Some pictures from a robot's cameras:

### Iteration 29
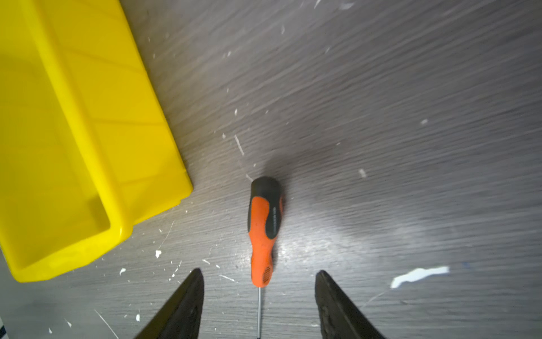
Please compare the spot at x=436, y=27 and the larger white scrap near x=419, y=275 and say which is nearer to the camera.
The nearer one is the spot at x=436, y=27.
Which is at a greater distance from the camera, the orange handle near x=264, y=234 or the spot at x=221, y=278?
The spot at x=221, y=278.
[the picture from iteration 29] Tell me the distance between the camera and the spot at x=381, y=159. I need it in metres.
About 0.119 meters.
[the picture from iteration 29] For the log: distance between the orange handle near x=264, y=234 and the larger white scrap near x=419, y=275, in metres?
Close to 0.102 meters.

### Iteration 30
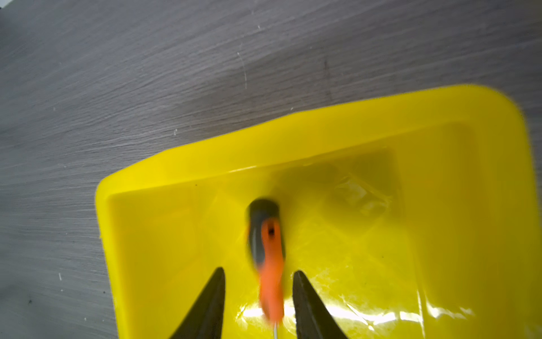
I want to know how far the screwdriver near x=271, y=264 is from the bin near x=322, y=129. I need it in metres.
The distance is about 0.098 meters.
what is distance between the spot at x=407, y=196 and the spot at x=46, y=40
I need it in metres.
I'd say 0.436 meters.
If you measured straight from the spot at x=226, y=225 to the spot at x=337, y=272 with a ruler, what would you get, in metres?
Around 0.090 meters, point to point.
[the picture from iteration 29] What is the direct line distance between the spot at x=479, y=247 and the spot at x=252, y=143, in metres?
0.151 meters or so.
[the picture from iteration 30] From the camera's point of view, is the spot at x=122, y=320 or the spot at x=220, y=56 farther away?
The spot at x=220, y=56 is the farther one.
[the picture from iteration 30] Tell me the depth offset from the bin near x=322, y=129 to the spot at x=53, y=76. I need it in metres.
Just about 0.184 meters.
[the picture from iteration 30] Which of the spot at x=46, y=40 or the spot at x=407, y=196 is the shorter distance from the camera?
The spot at x=407, y=196 sits closer.
